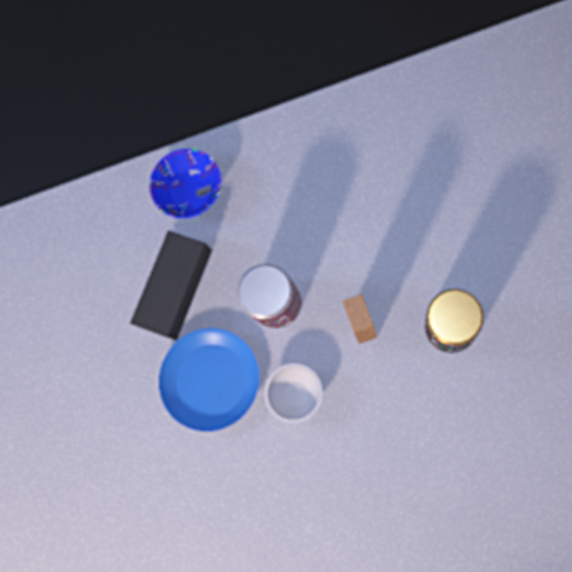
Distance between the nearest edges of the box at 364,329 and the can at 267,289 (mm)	70
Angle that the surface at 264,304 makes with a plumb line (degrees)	90
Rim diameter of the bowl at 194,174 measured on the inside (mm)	103
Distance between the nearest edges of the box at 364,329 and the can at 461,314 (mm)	68
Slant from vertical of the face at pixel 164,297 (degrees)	90
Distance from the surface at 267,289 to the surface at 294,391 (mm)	166
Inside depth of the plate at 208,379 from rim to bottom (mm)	15
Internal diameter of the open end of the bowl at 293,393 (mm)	71
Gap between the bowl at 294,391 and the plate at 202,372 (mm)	14
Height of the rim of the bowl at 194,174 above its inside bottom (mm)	34
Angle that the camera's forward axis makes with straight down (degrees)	13
